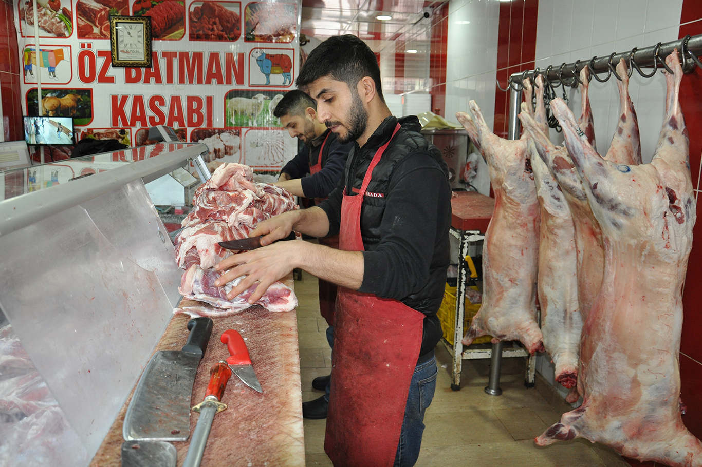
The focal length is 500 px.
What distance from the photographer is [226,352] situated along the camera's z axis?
4.74 ft

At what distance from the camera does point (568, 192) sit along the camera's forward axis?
2148 millimetres

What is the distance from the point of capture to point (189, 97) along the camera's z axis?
575 cm

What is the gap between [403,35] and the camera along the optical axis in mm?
7148

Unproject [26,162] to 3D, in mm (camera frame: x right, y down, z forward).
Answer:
(-3026, -659, 4641)

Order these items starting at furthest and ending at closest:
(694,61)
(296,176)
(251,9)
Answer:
1. (251,9)
2. (296,176)
3. (694,61)

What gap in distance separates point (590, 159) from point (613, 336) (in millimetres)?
701

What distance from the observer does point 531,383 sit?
366cm

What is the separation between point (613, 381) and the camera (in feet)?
6.43

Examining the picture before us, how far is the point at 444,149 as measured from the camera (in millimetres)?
4648

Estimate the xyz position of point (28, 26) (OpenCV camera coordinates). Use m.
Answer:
(-3.57, -2.29, 5.52)

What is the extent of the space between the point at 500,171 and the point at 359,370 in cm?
141

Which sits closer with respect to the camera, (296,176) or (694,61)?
(694,61)

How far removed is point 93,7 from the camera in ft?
18.1

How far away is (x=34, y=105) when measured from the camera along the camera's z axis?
5602 millimetres

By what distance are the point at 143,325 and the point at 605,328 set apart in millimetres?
1708

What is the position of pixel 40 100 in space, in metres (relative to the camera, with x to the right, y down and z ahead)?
(-3.48, -1.50, 5.58)

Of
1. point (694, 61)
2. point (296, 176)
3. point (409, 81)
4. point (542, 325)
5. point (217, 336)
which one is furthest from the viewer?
point (409, 81)

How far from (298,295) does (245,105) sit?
90.3 inches

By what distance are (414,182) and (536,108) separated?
1.38 meters

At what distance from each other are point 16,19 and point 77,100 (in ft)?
3.44

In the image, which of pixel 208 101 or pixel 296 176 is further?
pixel 208 101
